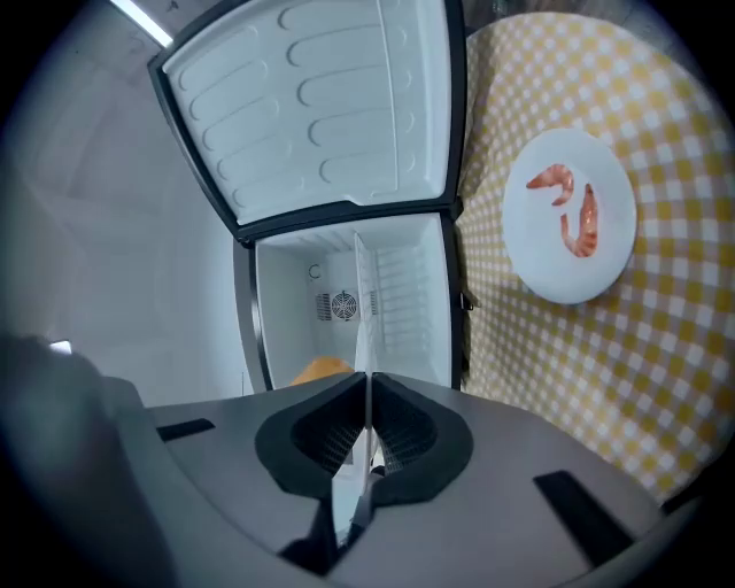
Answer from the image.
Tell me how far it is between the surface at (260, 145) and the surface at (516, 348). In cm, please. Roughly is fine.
It's about 47 cm.
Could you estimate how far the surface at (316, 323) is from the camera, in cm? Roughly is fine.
About 57 cm from the camera.
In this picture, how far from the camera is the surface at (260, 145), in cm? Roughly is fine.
Roughly 19 cm.
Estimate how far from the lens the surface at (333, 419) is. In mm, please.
It's 68 mm away.
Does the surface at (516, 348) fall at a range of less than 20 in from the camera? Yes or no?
Yes.
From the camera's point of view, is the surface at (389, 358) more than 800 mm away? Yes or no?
No.
